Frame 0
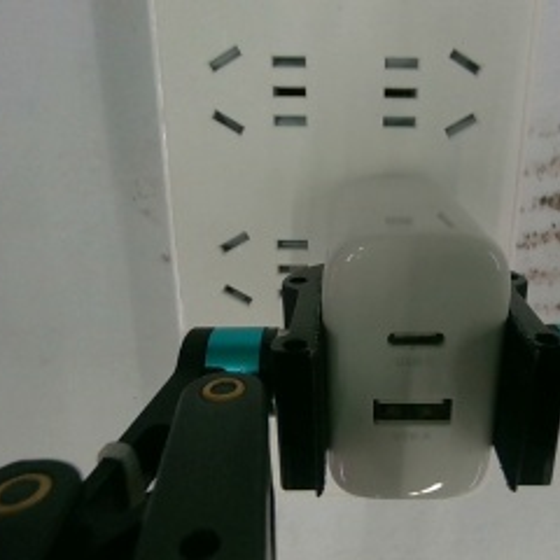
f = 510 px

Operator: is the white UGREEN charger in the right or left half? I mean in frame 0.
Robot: right
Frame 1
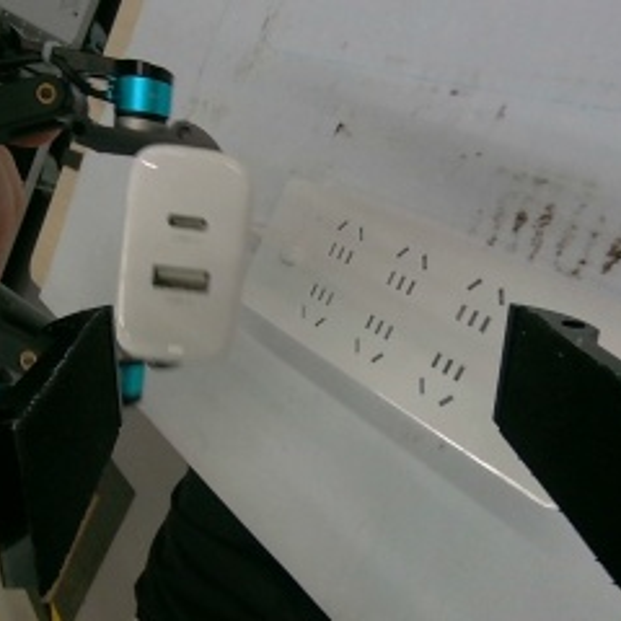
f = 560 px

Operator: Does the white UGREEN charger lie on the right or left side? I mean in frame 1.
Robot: left
